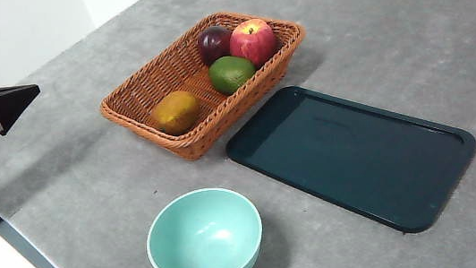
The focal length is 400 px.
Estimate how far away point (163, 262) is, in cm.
41.3
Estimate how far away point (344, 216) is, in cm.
44.8
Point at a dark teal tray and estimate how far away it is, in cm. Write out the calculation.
Pixel: (351, 153)
Edge pixels: (258, 110), (454, 189)
Size in the image = sqrt((454 - 258)**2 + (189 - 110)**2) = 211 px
True size ~ 27.0 cm
Distance = focal length * true size / size in the image = 400 * 27.0 / 211 = 51.2 cm
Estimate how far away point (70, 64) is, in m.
0.829
